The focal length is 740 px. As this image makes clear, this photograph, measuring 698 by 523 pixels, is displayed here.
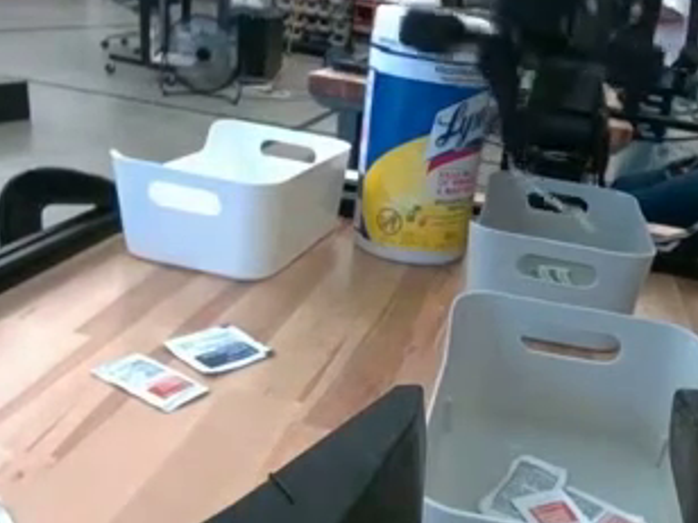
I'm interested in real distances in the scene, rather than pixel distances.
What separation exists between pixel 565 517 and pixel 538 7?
344 millimetres

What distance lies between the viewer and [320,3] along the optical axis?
4.57 m

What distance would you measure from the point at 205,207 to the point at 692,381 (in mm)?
405

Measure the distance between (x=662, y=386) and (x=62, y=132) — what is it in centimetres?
407.2

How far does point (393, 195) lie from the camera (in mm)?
710

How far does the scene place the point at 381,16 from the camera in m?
0.68

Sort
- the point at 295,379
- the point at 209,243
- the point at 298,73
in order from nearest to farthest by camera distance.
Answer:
the point at 295,379 → the point at 209,243 → the point at 298,73

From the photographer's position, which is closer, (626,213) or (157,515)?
(157,515)

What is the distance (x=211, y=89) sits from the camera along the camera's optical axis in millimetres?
4815

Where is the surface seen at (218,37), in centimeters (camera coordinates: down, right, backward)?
(-133.6, -74.1, -469.3)

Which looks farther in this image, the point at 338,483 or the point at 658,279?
the point at 658,279

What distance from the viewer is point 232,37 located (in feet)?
15.31

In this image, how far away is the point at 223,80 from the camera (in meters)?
4.77

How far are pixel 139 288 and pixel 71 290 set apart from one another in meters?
0.05

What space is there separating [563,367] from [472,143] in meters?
0.33

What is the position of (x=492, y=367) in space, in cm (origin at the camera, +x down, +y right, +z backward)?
(6.3, 8.6, -42.7)

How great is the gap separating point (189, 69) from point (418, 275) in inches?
173.89

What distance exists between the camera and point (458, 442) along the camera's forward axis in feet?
1.38

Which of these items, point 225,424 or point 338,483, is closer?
point 338,483

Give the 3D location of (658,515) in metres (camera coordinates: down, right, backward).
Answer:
(0.136, 0.165, -0.364)

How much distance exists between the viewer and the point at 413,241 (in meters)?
0.72

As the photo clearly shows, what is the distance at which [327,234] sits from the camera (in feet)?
2.52

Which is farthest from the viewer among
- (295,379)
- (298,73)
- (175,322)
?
(298,73)
